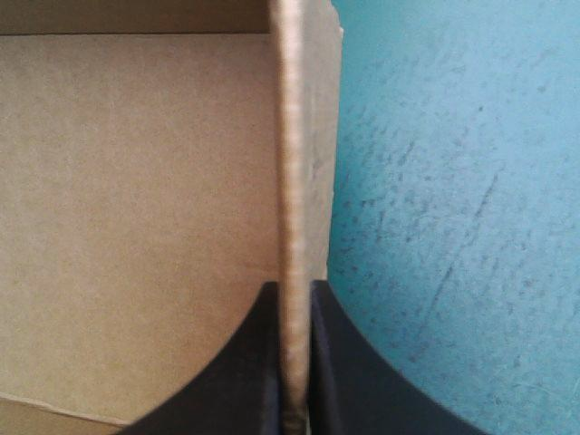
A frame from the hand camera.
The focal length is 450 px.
Q1. What is the distance between the camera and the spot at x=430, y=281?
A1. about 0.236 m

Q2. Find out if the spot at x=534, y=32 is farther than 0.1 m from the camera
Write 1 for yes and 0 for no.
A2. 1

Q3. How far into the scene is the spot at x=268, y=403, counting from the camera?
A3. about 0.067 m

Q4. how much behind the spot at x=320, y=337 is the spot at x=558, y=379
A4. about 0.128 m

Q5. Report the depth value at the spot at x=530, y=194.
A5. about 0.234 m

